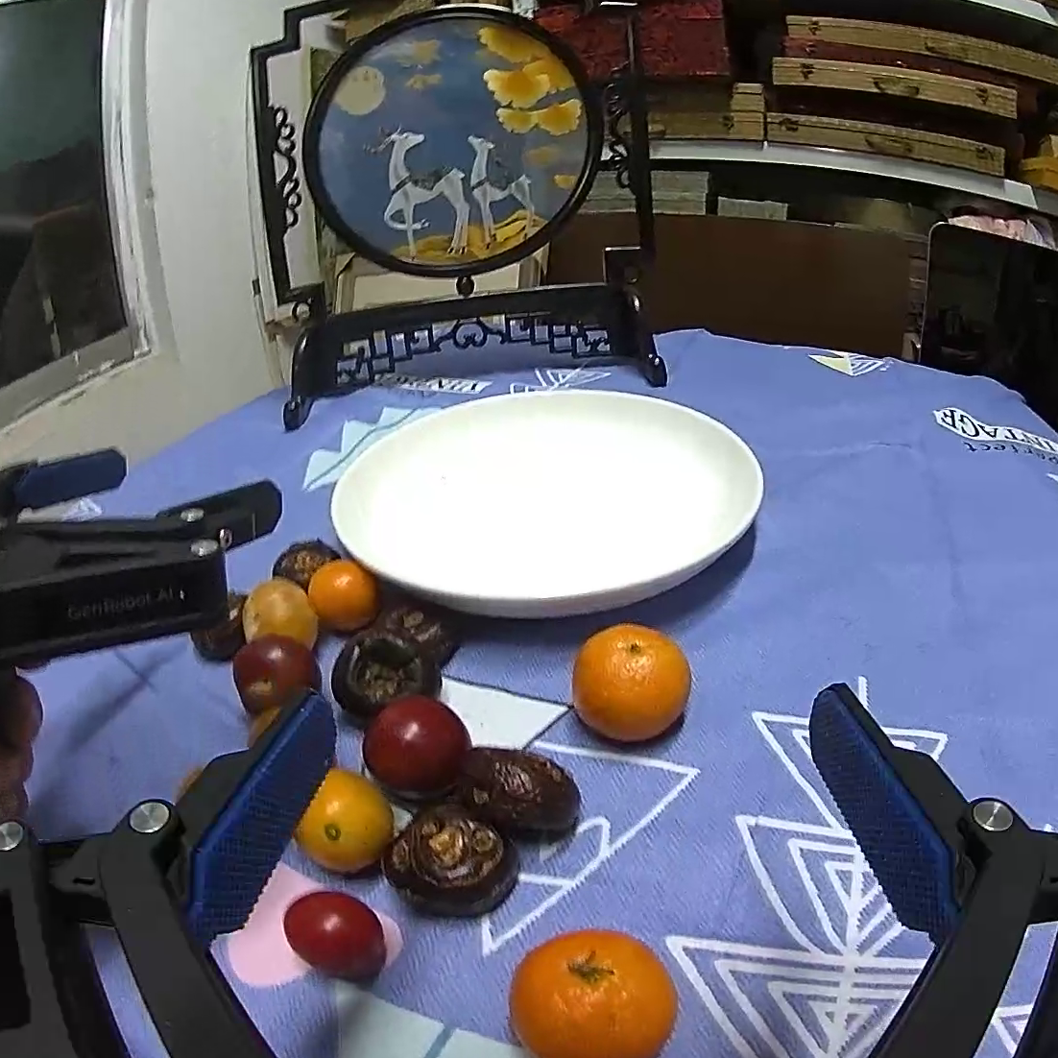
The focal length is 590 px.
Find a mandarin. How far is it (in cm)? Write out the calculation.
Pixel: (632, 681)
Edges: (571, 684), (691, 684)
Apparent span = 691 - 571 = 120 px
True span: about 4.4 cm
Distance from the camera = focal length * true span / apparent span = 590 * 4.4 / 120 = 21.6 cm
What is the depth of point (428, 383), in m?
0.61
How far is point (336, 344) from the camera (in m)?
0.57
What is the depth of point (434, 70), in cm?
44.5
